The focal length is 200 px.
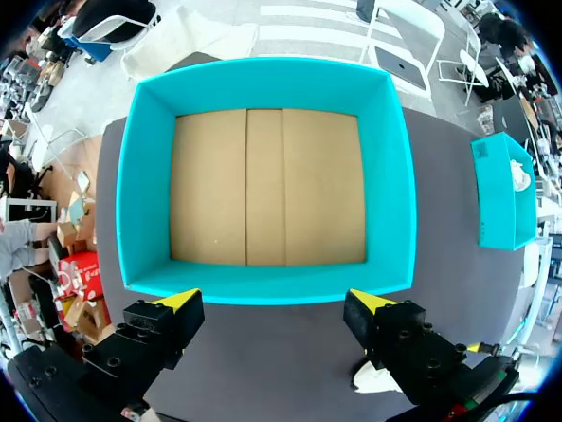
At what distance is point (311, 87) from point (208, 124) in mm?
195

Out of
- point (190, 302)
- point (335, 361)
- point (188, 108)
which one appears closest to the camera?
point (190, 302)

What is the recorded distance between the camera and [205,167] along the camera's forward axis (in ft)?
1.082

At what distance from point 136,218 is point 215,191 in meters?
0.142

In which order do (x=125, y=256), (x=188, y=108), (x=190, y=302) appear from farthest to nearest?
(x=188, y=108), (x=125, y=256), (x=190, y=302)

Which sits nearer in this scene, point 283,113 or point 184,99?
point 184,99

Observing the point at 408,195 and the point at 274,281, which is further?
the point at 274,281

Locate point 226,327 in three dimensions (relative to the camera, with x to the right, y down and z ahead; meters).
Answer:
(-0.105, 0.224, 0.329)

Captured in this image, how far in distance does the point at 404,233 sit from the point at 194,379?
533mm

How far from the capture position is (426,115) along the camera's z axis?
0.359 m

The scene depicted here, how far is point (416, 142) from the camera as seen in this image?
1.160 feet

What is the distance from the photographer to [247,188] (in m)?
0.332

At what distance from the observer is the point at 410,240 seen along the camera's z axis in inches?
8.10

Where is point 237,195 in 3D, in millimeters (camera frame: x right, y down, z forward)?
(-73, -26, 330)

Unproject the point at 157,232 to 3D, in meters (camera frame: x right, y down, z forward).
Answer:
(-0.204, 0.035, 0.286)

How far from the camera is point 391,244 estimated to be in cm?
25.1

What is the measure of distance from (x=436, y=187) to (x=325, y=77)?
338 millimetres

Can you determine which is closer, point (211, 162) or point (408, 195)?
point (408, 195)

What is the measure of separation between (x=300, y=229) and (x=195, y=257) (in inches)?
7.51

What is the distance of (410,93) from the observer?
0.769m

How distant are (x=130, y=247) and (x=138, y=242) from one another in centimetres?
2.2

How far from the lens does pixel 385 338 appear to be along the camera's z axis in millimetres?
62

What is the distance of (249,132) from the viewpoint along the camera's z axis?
1.098 ft
